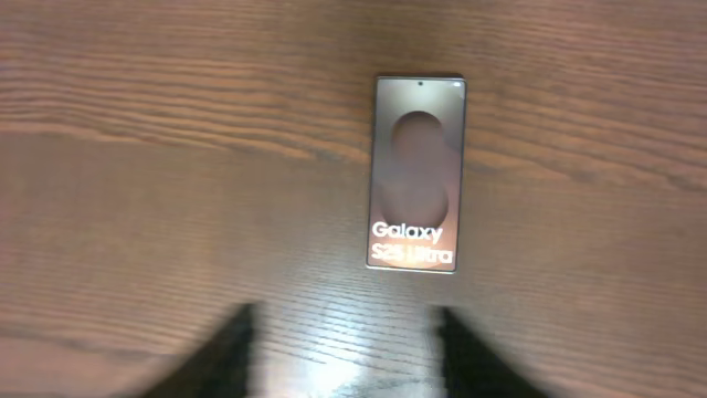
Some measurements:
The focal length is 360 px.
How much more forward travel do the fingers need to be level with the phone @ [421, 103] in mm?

239 mm.

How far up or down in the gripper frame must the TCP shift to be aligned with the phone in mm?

11 mm up.

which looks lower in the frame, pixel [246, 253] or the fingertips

The fingertips.

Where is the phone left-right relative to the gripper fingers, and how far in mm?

56 mm to the right.

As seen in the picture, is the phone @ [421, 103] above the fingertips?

Yes.

